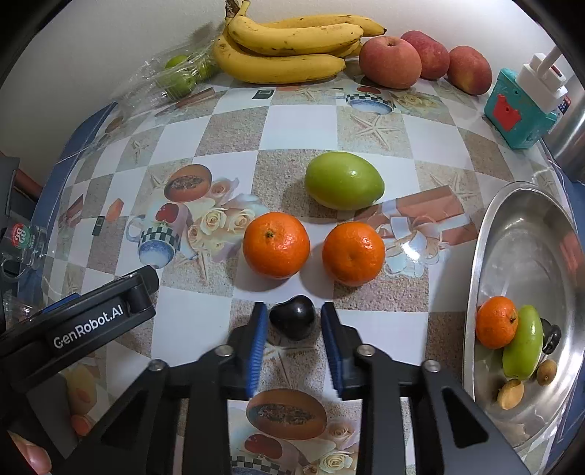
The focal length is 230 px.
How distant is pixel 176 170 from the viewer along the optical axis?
188 millimetres

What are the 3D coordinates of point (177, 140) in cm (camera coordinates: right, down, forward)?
(-12.5, -12.1, 20.1)

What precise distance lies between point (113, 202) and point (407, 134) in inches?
12.47

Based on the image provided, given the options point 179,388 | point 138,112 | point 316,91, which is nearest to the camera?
point 179,388

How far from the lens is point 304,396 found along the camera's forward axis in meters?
0.12

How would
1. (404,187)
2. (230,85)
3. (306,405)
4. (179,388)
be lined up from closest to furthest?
(179,388)
(306,405)
(404,187)
(230,85)

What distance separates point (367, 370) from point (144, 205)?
0.23 m

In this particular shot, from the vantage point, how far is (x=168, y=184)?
0.608ft

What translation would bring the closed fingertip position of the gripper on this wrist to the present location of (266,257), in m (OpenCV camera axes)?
(-0.014, -0.033, -0.010)

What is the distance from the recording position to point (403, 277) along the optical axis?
0.14 metres

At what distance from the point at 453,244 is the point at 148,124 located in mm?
368

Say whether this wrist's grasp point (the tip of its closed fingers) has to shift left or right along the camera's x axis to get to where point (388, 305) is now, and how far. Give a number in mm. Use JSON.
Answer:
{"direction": "right", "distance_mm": 61}

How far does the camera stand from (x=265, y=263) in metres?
0.12

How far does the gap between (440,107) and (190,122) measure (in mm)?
288

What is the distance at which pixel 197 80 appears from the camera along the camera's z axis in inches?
8.82

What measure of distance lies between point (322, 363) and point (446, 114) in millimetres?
273

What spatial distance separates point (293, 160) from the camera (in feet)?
0.56

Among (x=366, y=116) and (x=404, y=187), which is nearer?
(x=404, y=187)

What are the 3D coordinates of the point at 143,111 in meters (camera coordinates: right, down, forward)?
(-0.241, -0.227, 0.251)

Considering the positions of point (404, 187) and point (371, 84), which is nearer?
point (404, 187)

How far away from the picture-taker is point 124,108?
0.28m

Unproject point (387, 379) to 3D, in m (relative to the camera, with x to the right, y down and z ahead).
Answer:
(0.032, 0.043, 0.061)

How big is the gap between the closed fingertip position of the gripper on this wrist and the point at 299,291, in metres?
0.02

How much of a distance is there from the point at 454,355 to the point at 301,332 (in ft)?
0.36

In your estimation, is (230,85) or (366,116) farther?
(230,85)

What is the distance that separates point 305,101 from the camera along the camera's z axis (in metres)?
0.19

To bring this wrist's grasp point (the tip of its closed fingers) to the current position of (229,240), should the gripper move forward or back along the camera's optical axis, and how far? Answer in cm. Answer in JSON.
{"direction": "forward", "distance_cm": 3.0}
